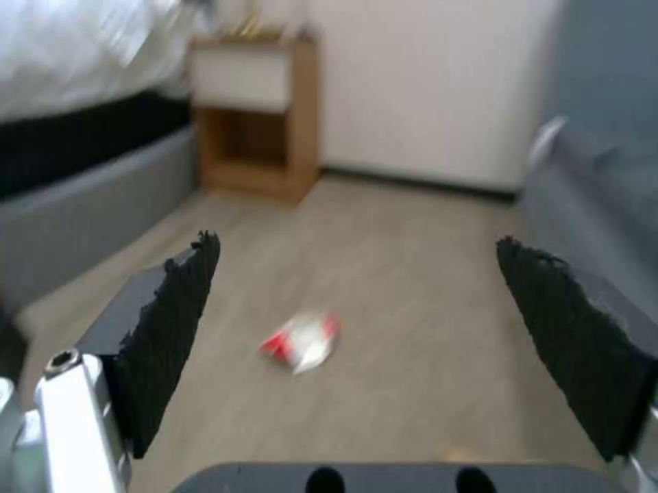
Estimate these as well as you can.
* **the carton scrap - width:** 14.1 centimeters
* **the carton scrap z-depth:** 70.7 centimeters
